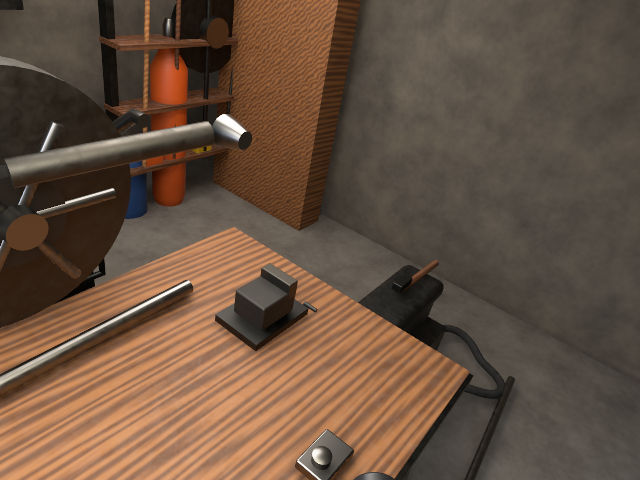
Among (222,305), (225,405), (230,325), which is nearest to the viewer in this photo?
(225,405)

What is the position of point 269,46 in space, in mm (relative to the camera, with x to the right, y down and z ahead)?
(-423, -1622, 4029)

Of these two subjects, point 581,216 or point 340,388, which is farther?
point 581,216

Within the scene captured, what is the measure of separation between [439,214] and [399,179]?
465mm

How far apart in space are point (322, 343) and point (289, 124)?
8.200ft

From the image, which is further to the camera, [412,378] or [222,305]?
[222,305]

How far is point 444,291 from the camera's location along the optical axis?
413.4cm

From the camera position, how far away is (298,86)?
3986mm

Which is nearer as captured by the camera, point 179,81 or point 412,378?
point 412,378

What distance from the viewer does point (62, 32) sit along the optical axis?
3872 mm

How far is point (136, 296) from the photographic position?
224.0 centimetres

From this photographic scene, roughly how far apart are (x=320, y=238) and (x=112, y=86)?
214.0 centimetres

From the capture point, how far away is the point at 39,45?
3.781m

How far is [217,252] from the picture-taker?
263.9cm

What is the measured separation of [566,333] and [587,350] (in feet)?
0.619

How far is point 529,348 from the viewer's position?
369.0 centimetres

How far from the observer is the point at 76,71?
4.099 metres

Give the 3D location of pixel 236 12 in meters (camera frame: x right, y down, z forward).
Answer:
(-0.716, -1.950, 4.121)

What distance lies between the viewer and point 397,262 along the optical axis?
14.412 feet

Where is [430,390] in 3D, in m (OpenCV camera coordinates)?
(0.473, 0.645, 2.059)

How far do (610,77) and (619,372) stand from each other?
215.3cm

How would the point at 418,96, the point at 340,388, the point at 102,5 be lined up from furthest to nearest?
the point at 418,96, the point at 102,5, the point at 340,388

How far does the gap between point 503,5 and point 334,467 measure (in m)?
3.113
